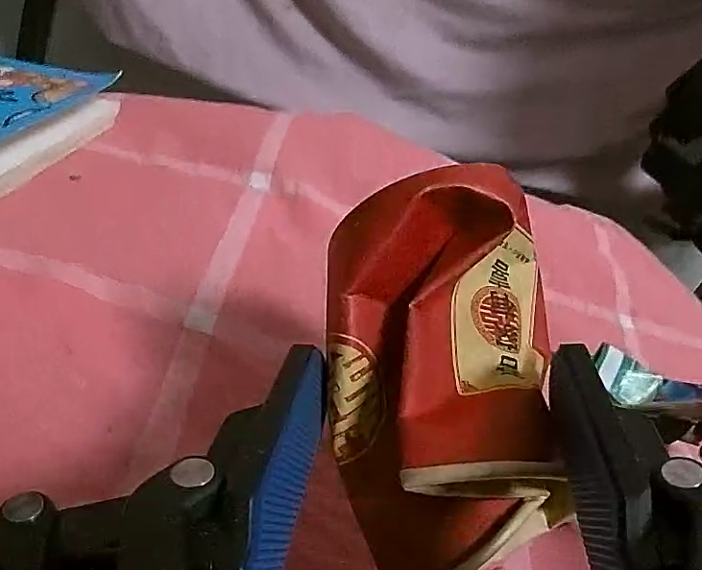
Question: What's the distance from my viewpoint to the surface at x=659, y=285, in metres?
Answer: roughly 0.341 meters

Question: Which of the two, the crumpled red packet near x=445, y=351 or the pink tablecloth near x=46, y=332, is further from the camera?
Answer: the pink tablecloth

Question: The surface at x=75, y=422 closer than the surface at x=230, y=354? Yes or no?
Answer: yes

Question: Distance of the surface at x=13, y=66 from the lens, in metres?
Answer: roughly 0.267 meters

